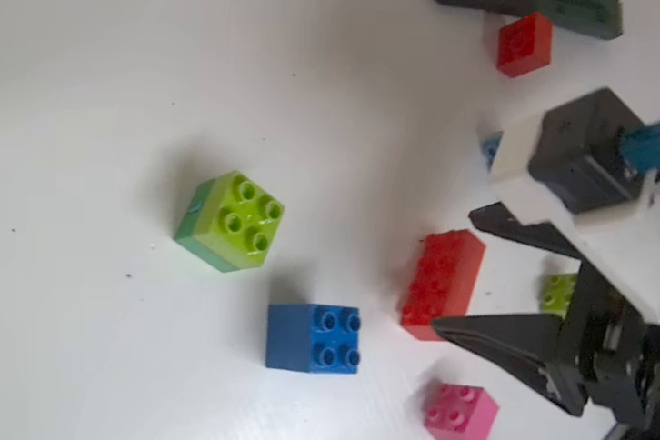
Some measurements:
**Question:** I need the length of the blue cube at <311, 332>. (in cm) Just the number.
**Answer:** 4.6

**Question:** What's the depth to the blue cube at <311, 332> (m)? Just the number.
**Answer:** 0.295

